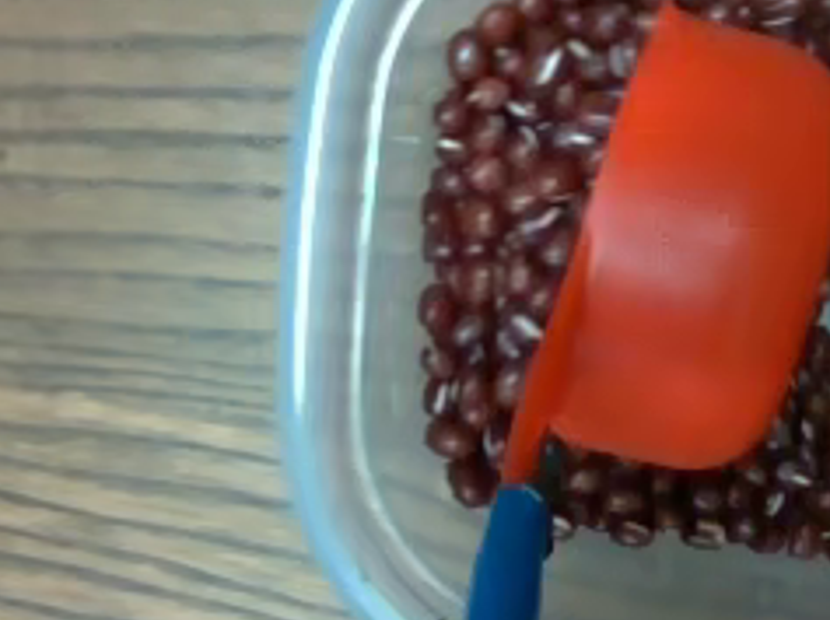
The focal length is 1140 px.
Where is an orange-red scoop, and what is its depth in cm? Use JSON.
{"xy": [684, 313], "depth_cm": 15.2}
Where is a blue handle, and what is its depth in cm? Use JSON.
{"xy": [506, 576], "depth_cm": 8.9}
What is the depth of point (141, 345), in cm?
22.1
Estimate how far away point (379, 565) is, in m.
0.146
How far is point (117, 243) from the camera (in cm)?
21.9
